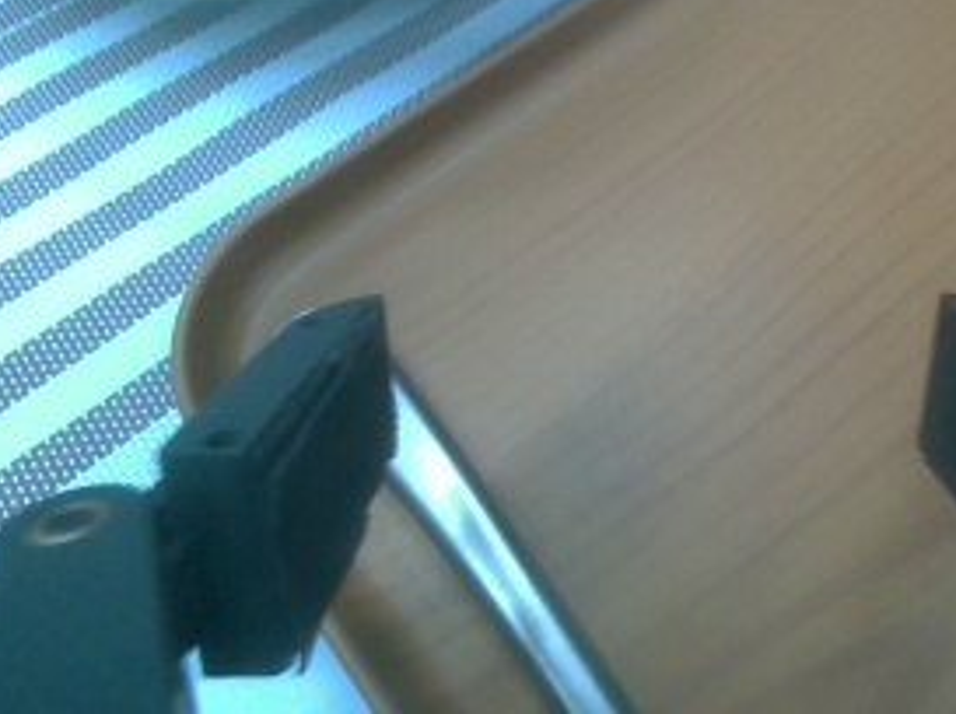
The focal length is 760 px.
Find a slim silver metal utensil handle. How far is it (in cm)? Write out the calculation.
Position in the image: (432, 477)
Edges: (465, 575), (513, 540)
Apparent size = √((513 − 465)² + (575 − 540)²) = 59 px
Physical size ≈ 1.0 cm
Distance = focal length × physical size ÷ apparent size = 760 × 1.0 ÷ 59 = 12.9 cm
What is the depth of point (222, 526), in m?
0.060
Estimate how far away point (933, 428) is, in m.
0.097
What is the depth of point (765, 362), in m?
0.153
